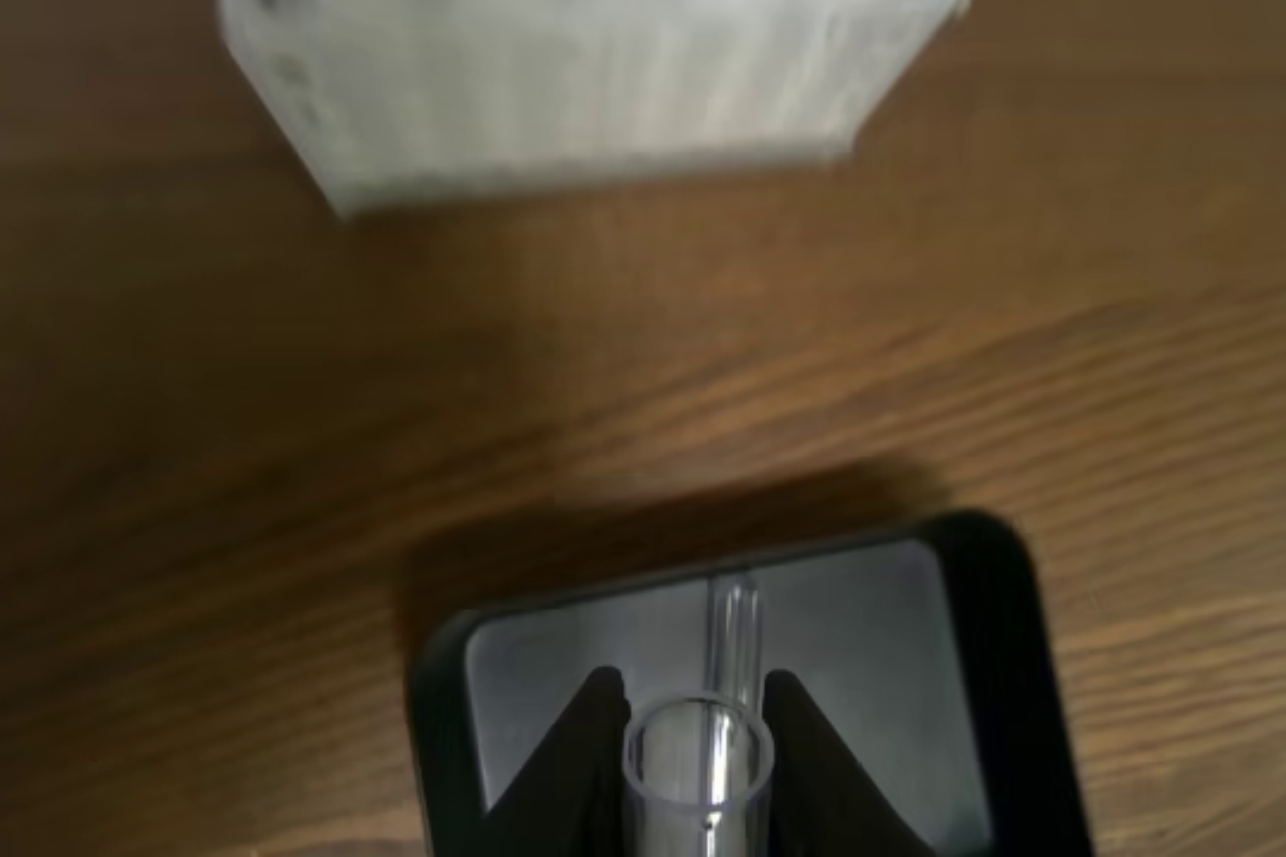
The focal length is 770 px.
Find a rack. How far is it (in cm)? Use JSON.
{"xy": [589, 96], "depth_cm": 23.1}
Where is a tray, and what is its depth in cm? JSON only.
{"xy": [991, 691], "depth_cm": 25.2}
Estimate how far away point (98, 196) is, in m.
0.241
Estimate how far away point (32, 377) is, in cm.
23.1
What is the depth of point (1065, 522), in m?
0.287
